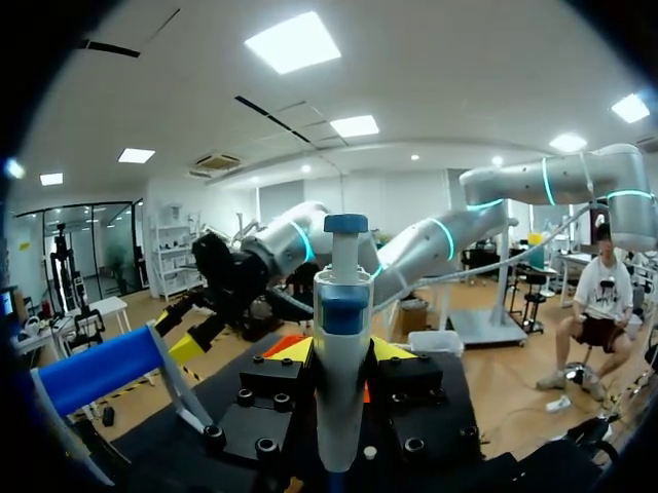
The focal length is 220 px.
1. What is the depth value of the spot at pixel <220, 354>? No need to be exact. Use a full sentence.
The spot at pixel <220, 354> sits 1.79 meters from the camera.
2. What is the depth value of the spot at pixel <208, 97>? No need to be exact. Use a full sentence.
The spot at pixel <208, 97> sits 1.46 meters from the camera.
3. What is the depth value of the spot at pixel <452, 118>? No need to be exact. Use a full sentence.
The spot at pixel <452, 118> sits 2.22 meters from the camera.
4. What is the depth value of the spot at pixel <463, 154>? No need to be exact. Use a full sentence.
The spot at pixel <463, 154> sits 3.33 meters from the camera.
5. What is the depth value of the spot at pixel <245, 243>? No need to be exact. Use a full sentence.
The spot at pixel <245, 243> sits 0.32 meters from the camera.
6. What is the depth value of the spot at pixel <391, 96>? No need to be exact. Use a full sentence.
The spot at pixel <391, 96> sits 1.89 meters from the camera.
